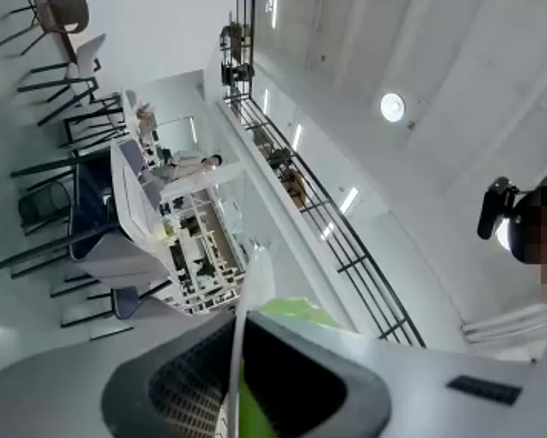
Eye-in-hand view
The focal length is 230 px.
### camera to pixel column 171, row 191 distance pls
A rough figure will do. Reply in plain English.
That's 4.1 m.

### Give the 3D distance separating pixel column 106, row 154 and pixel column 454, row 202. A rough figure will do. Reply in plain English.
Around 6.1 m.

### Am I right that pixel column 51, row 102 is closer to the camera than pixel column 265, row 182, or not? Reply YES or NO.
YES.

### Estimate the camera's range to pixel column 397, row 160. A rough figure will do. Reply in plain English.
Approximately 5.2 m.

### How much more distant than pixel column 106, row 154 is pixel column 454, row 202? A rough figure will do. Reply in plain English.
My estimate is 3.5 m.

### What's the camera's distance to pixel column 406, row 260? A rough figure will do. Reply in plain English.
Approximately 4.4 m.

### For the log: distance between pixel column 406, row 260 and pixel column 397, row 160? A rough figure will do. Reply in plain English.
About 2.4 m, straight-line.

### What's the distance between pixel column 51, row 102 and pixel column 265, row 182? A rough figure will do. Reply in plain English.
Around 3.7 m.

